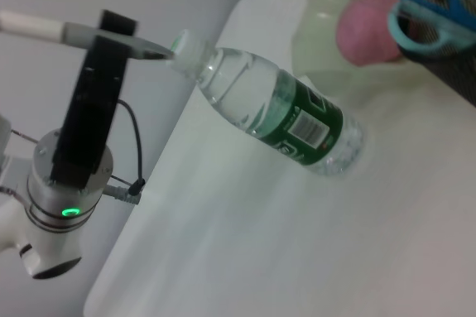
The object referred to as the bottle at pixel (256, 94) is roughly 17.9 cm long.
The bottle at pixel (256, 94) is roughly 5.7 cm across.
From where the picture was taken, the bottle at pixel (256, 94) is about 38.5 cm away.
